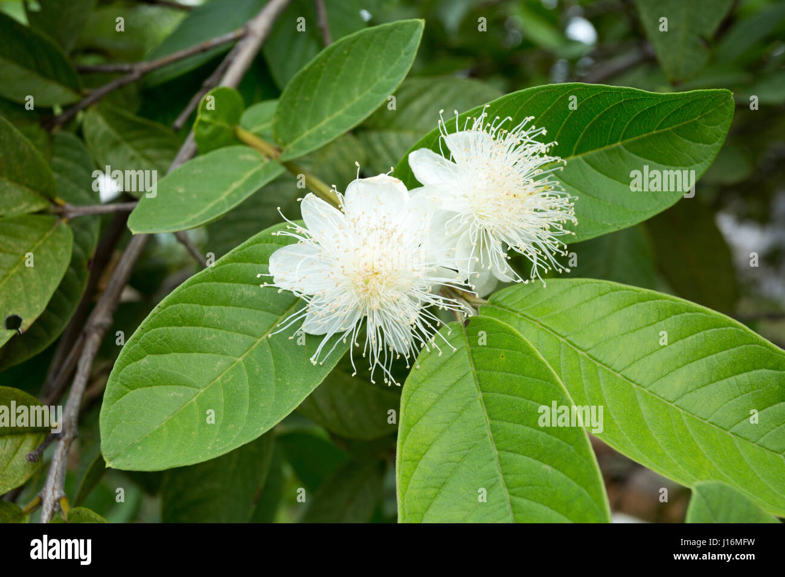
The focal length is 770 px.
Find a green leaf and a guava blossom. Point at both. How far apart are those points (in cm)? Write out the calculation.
Green leaf: at (611, 143), depth ≈ 14.2 cm
Guava blossom: at (366, 271), depth ≈ 13.7 cm
Offset across the image ≈ 5.1 cm
Depth offset = 14.2 - 13.7 = 0.5 cm
Total distance = √(offset across the image² + depth offset²) = √(5.1² + 0.5²) = 5.1 cm
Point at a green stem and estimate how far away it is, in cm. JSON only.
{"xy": [287, 165], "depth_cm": 16.0}
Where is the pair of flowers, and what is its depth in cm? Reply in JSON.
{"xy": [424, 240], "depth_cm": 13.6}
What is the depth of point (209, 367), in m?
0.13
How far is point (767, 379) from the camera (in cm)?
12.6
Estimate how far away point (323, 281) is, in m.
0.14
